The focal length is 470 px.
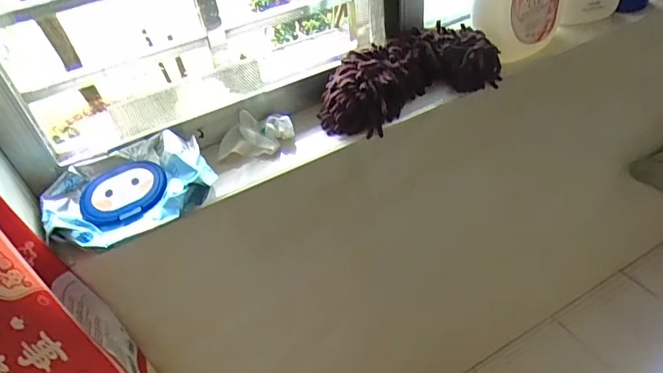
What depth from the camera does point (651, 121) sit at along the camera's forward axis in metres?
1.092

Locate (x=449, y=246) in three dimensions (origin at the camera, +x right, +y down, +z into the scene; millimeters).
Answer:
(309, 156, 1216)

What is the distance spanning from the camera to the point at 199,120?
2.036 feet

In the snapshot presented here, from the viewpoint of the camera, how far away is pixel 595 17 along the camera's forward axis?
78.3cm

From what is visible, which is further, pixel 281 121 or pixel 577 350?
pixel 577 350

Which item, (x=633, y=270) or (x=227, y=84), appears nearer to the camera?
(x=227, y=84)

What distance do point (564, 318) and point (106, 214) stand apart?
1394mm

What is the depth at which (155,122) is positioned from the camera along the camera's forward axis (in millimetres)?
609

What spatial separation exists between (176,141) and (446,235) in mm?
788

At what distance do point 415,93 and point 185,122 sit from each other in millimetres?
335

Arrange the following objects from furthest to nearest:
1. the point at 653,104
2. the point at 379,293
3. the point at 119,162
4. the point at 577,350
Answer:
the point at 577,350 > the point at 379,293 > the point at 653,104 > the point at 119,162

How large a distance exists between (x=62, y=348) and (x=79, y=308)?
4.6 cm

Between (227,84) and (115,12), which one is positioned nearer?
(227,84)

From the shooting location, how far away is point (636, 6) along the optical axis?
2.618 ft

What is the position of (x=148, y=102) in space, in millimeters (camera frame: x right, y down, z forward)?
(-231, -106, 587)

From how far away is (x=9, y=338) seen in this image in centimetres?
46.1

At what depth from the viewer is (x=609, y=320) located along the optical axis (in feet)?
4.658

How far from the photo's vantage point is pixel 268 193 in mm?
788

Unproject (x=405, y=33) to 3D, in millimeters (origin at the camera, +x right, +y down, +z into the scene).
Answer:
(109, -227, 690)

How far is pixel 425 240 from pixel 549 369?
0.617 meters

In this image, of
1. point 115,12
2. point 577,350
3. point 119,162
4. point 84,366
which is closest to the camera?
point 84,366

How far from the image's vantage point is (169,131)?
576 millimetres

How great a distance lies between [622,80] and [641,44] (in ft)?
0.293
